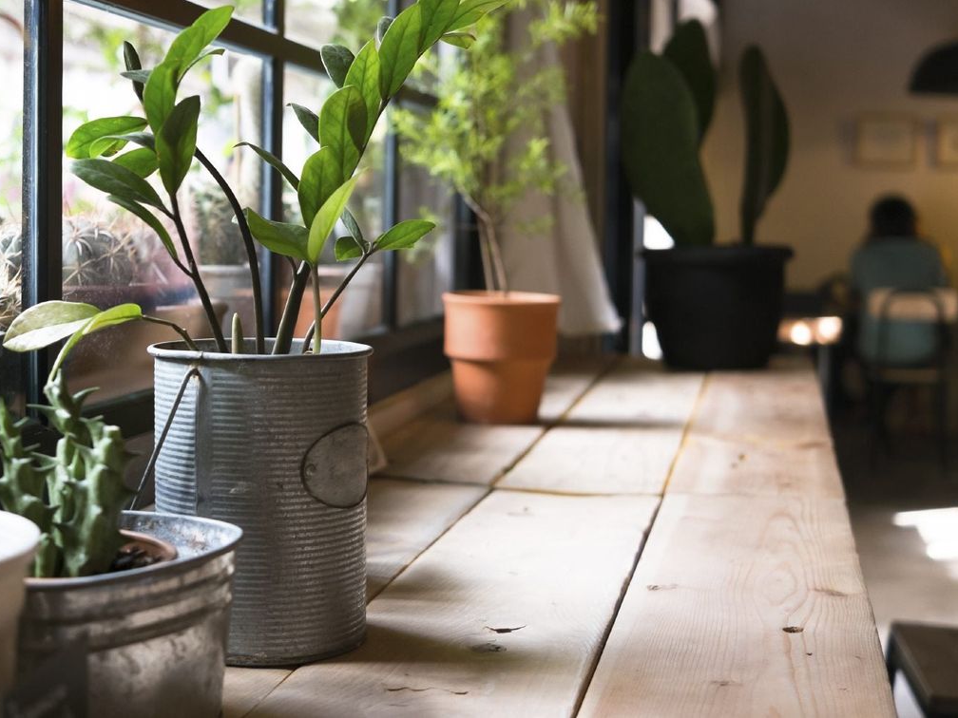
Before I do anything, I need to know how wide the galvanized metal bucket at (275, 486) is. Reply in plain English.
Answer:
About 0.14 metres.
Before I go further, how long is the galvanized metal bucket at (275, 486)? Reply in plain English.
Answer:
That's around 0.22 metres.
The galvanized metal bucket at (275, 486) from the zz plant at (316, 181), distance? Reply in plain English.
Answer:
roughly 0.21 metres
